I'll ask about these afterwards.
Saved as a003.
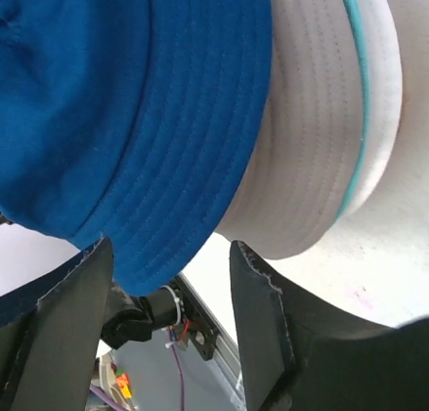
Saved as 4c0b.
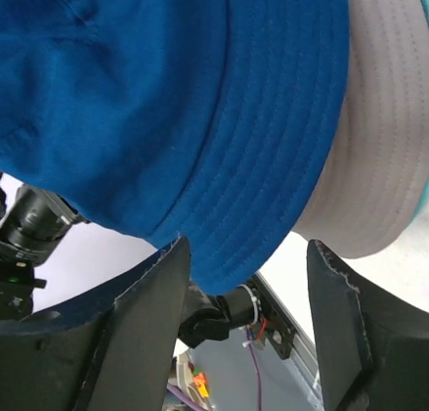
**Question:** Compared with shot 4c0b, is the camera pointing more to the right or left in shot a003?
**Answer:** Right

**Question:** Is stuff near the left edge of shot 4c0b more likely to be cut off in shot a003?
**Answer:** Yes

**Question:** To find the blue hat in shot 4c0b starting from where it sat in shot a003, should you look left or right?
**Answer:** Right

